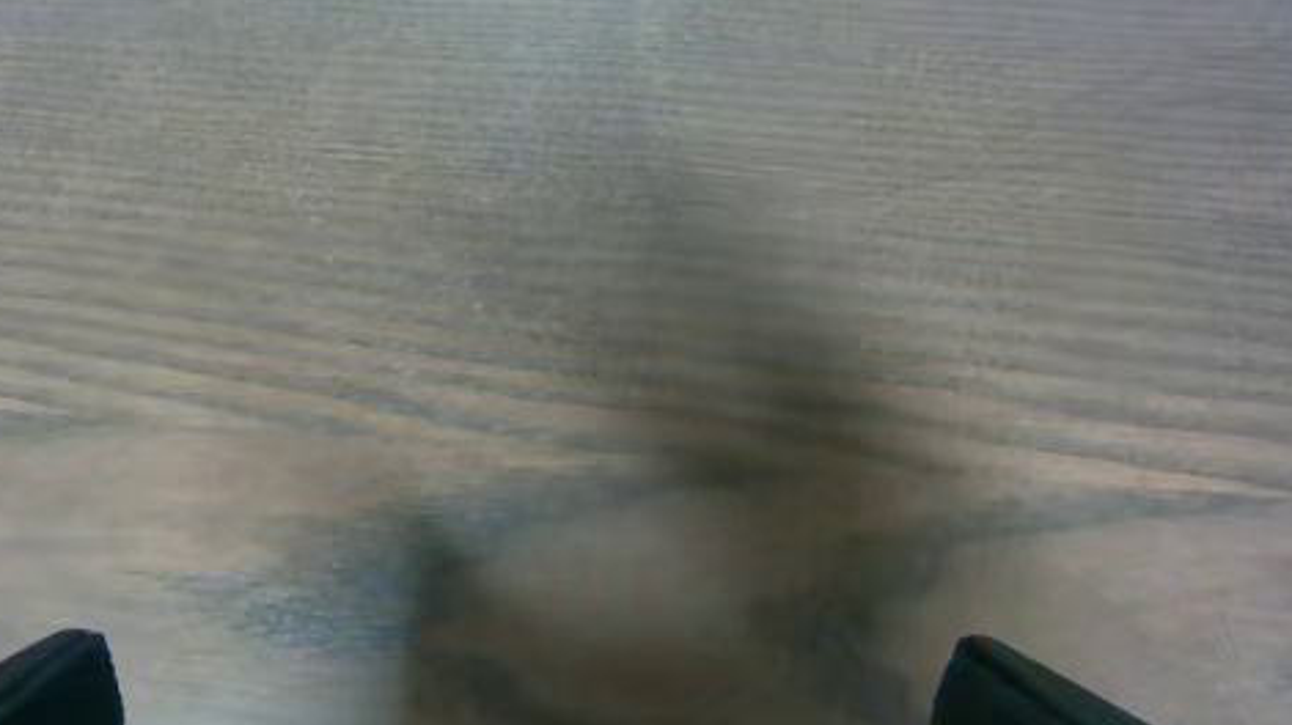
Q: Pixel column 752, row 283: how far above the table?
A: 0.0 centimeters
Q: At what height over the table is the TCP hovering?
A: 8.5 centimeters
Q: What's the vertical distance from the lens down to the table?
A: 18.5 centimeters
